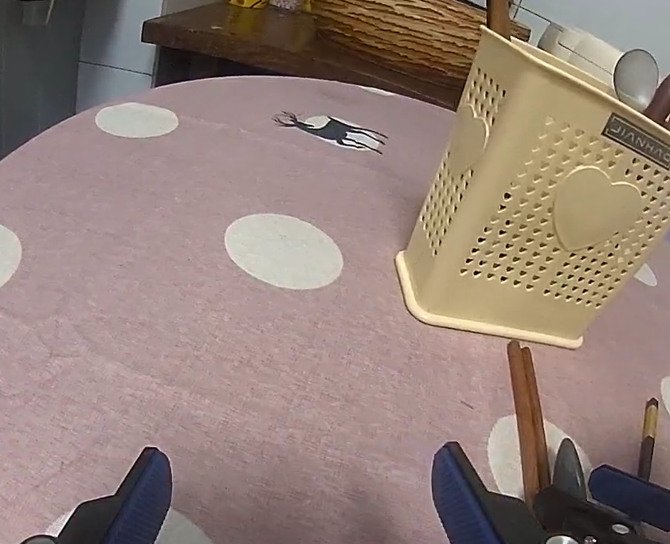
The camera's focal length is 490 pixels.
(1) So how far away from us is pixel column 628, row 31 in this picture (centimeters)? Just the number.
Solution: 89
(2) Along the viewing direction, how far away is pixel column 1, row 130 (centimeters)? Just the number.
Solution: 64
(3) Pixel column 38, row 282 to pixel column 212, row 167, how far (centimeters)? Just the number.
Solution: 16
(4) How far into the scene is pixel column 237, row 152, counting from the camera (centimeters)? Just the number.
Solution: 37
(5) distance camera pixel column 191, row 463
(Unit: centimeters) Just the number.
Solution: 17
(6) Can you tell me whether pixel column 212, row 167 or pixel column 38, row 282 is closer to the camera?
Solution: pixel column 38, row 282
(7) Camera distance of pixel column 393, row 279 (centimeters)? Just the number.
Solution: 30
